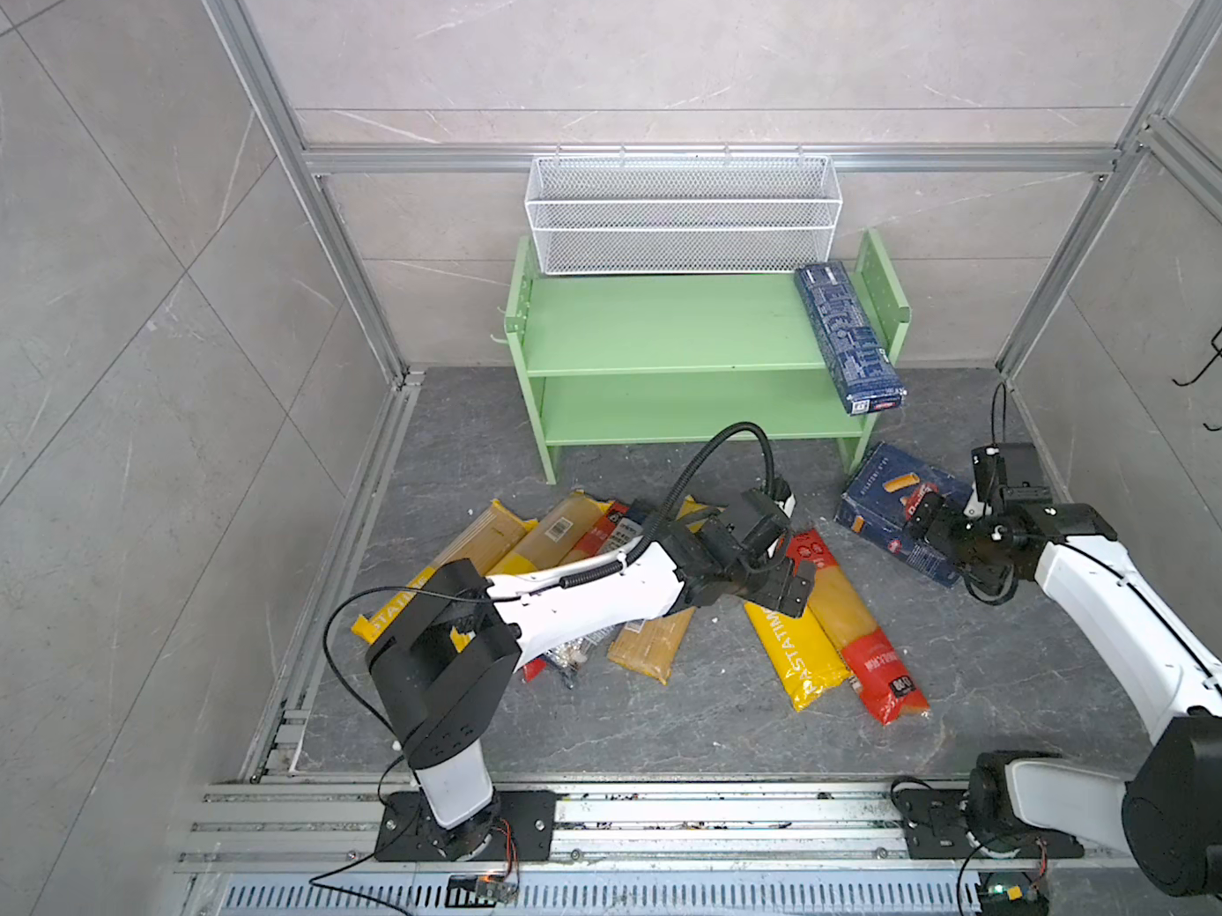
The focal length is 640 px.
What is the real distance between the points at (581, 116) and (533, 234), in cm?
17.7
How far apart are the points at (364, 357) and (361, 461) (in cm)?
19.7
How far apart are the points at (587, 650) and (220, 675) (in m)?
0.448
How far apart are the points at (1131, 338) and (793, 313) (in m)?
0.511
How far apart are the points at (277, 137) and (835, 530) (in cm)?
98.6
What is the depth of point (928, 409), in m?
1.168
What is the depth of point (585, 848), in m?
0.743
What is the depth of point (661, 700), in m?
0.844
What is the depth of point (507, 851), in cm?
72.8
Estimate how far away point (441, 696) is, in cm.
44.7
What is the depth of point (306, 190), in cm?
94.2
